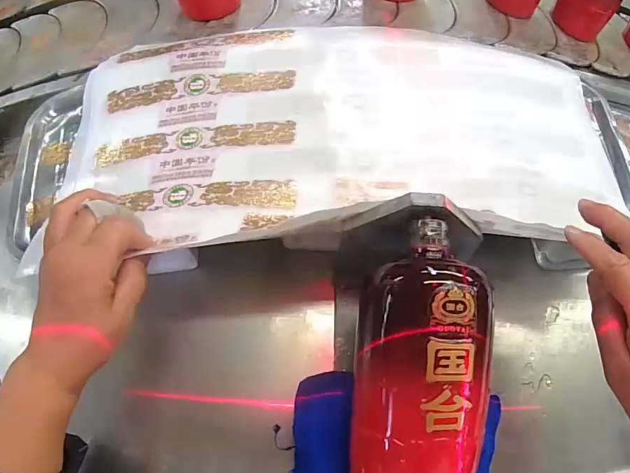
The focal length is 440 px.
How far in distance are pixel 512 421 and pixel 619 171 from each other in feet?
0.91

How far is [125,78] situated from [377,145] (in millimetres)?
269

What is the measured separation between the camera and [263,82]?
400 millimetres

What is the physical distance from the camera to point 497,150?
1.176ft

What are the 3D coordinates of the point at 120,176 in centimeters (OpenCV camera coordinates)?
(-17.3, -5.9, 36.4)

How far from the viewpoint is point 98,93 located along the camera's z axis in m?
0.41

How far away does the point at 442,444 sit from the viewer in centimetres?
20.8

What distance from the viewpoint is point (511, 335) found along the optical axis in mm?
355

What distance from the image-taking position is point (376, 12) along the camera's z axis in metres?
0.49

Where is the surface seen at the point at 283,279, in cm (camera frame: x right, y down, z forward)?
(-3.0, 4.1, 41.3)

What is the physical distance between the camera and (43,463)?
0.21 meters

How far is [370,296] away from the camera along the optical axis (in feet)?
0.82

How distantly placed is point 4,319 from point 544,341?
1.756ft

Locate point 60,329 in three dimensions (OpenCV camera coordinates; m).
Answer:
(-0.161, 0.055, 0.239)

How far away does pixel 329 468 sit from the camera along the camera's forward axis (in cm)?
26.8
